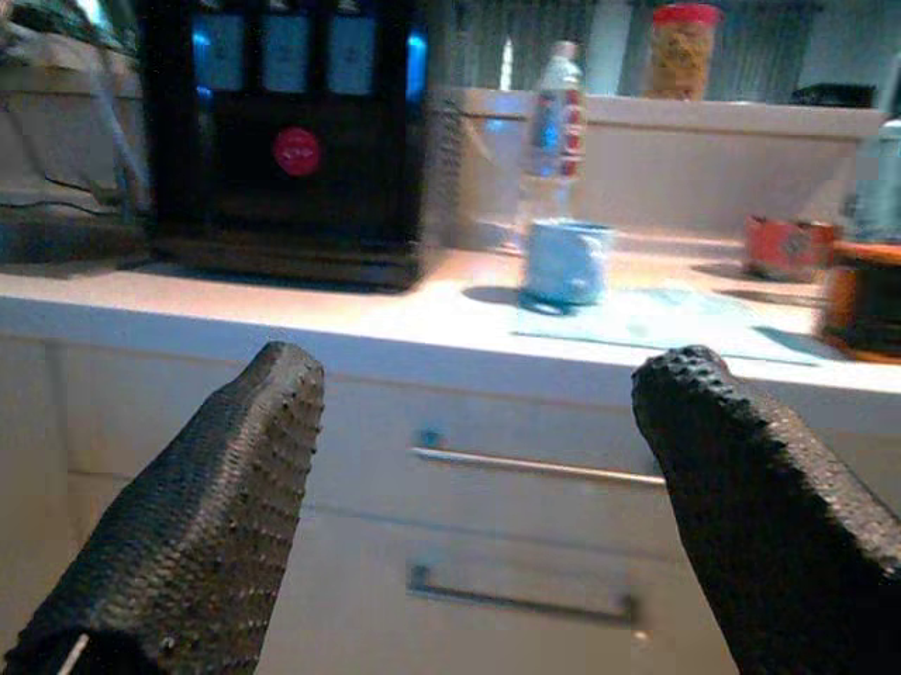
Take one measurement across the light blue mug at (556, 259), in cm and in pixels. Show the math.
True size ≈ 7.2 cm
Endpoints: (526, 254), (604, 269)
Size in the image = √((604 - 526)² + (269 - 254)²) = 79 px
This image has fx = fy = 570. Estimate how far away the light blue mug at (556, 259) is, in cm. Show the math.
Depth = focal length × true size / size in the image = 570 × 7.2 / 79 = 51.9 cm
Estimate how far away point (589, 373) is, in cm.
37.8
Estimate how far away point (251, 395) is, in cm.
8.1
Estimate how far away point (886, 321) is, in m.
0.407
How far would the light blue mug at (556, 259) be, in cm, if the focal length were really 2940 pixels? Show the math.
Depth = focal length × true size / size in the image = 2940 × 7.2 / 79 = 267.9 cm
